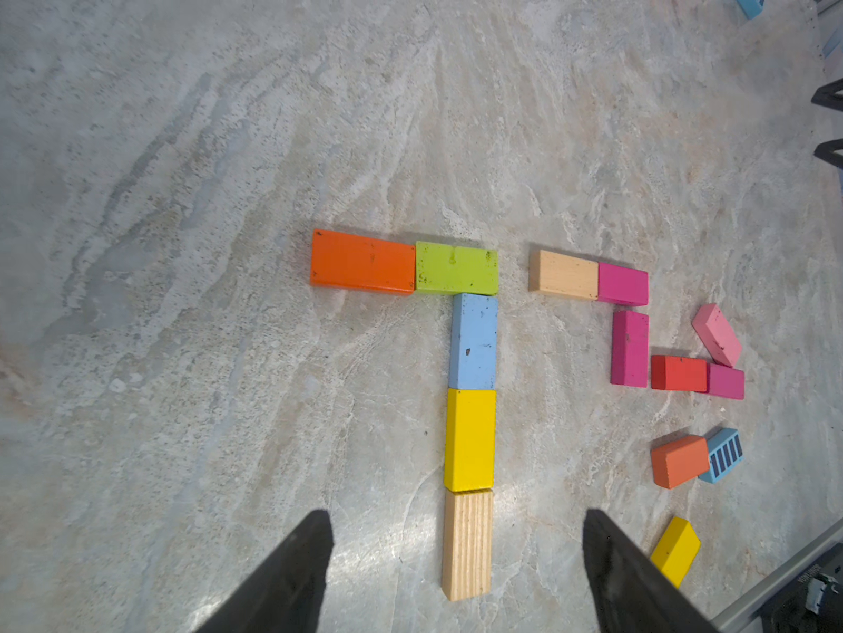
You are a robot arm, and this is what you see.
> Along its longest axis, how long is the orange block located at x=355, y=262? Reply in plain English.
around 6.0 centimeters
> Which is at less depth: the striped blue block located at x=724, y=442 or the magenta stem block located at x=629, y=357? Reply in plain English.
The magenta stem block is closer.
